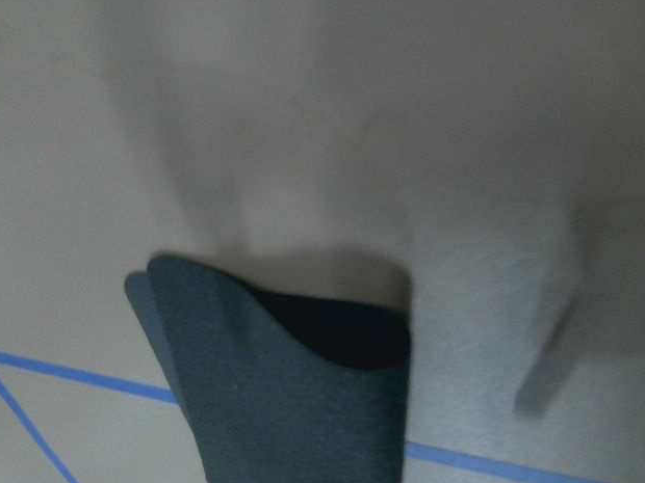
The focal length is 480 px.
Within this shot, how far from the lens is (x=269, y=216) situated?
139 mm

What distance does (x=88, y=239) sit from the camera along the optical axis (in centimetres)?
17.1

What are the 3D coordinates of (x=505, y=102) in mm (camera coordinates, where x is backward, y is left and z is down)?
(-101, -38, -29)

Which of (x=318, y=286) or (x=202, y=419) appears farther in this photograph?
(x=202, y=419)

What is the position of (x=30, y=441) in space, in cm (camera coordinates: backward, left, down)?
(-32.7, 20.0, 13.8)

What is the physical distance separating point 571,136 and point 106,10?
0.361ft

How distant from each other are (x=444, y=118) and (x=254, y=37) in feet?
0.15

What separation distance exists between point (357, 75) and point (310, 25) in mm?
14

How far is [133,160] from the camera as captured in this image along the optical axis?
141mm

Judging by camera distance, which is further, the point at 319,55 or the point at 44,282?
the point at 44,282

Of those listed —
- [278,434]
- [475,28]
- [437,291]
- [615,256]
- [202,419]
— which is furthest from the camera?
[202,419]

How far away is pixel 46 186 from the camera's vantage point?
16.0cm

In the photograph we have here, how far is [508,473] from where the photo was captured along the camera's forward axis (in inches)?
7.20

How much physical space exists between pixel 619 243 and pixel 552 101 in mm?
40

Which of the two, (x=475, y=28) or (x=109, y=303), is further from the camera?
(x=109, y=303)

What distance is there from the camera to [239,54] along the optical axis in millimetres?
111

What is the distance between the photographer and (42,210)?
169 millimetres

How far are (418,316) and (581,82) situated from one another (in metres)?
0.08

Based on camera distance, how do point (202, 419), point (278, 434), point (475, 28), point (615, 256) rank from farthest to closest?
point (202, 419) > point (278, 434) > point (615, 256) > point (475, 28)

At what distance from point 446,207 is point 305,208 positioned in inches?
1.50

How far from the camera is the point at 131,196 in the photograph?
0.15m

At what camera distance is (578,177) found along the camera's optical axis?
0.348 feet

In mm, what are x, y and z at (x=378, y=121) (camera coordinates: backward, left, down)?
(-111, -13, -28)
